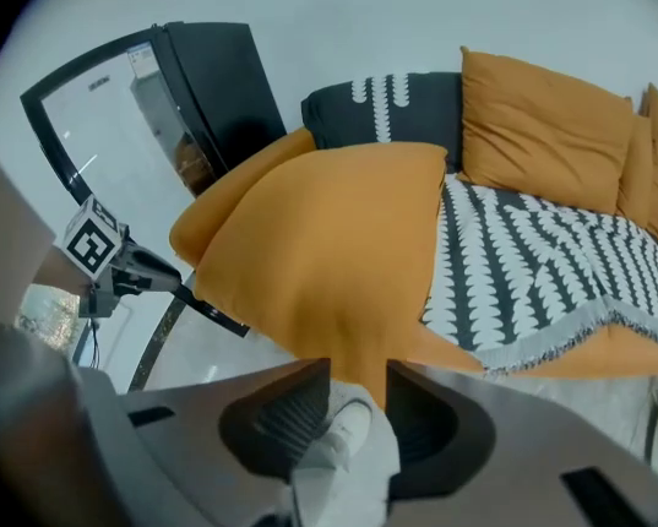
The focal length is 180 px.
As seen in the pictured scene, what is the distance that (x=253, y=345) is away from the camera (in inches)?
27.77

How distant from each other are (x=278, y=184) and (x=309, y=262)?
19.2cm

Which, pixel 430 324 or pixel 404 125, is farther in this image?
pixel 404 125

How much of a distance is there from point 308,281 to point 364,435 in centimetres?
51.4

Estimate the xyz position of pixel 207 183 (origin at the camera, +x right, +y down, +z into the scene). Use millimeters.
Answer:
(-459, -298, 617)

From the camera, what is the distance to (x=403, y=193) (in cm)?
24.2

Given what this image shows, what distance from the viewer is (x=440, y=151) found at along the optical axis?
34.4 centimetres

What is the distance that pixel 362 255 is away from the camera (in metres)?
0.201

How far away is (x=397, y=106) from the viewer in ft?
1.440

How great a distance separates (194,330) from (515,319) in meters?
1.218

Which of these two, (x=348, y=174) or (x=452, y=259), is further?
(x=348, y=174)

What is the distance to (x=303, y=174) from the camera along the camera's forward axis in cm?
32.0

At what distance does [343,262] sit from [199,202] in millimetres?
356

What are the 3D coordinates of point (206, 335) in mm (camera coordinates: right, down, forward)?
(-611, 343, 811)

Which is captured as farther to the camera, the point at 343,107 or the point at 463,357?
the point at 343,107

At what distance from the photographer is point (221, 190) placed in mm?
373

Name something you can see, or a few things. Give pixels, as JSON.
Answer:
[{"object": "black-and-white throw", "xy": [549, 276]}, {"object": "sofa", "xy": [647, 325]}]

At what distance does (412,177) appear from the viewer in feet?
0.860
